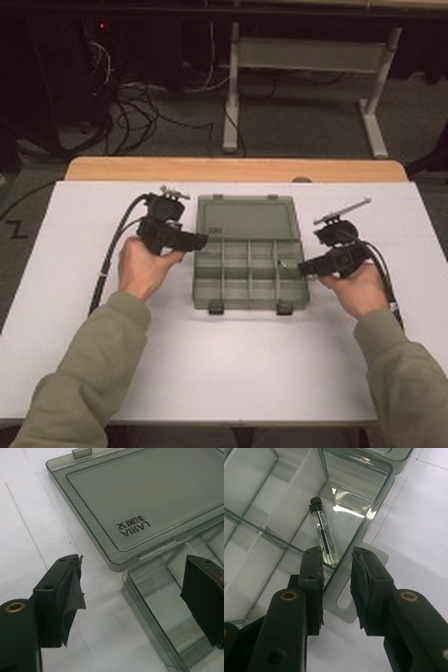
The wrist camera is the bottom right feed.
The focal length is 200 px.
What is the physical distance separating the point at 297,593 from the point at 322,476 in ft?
0.35

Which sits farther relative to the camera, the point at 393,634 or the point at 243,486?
the point at 243,486

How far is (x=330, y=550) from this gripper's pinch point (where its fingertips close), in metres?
0.03

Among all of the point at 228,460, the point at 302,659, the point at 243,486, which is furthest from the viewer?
the point at 243,486

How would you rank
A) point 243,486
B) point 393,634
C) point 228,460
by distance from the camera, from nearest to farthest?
point 393,634 → point 228,460 → point 243,486

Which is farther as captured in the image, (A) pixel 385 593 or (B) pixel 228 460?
(B) pixel 228 460

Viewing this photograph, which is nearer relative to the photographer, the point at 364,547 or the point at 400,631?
the point at 400,631

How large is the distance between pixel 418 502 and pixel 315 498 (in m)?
0.07

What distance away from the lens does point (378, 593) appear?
0.07m

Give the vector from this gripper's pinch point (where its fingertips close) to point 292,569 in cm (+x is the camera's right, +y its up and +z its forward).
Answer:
(-3.2, -0.1, 3.5)

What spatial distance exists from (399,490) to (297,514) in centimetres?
7.6

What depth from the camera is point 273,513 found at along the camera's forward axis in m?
0.11

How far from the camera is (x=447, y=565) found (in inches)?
5.47

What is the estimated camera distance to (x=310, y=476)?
133 mm

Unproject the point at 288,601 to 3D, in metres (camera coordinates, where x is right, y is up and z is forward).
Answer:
(-0.016, -0.014, 0.067)

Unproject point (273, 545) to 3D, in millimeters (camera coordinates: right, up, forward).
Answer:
(-41, 10, 131)

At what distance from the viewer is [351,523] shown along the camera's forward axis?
150 millimetres

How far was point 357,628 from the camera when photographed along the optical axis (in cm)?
13.7

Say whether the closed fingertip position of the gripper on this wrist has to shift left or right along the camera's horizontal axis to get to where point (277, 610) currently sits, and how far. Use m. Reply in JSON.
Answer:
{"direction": "left", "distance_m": 0.019}

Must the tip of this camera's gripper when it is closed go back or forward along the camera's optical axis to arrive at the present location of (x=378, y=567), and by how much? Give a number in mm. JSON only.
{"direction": "back", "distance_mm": 32}

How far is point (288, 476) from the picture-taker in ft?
0.54

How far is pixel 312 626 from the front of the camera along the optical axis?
3.17 inches

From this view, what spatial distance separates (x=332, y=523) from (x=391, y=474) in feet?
0.18

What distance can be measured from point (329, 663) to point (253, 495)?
139 millimetres

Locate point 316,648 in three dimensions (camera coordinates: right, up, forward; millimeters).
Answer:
(-14, -60, 137)

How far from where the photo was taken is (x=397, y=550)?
14.4 centimetres
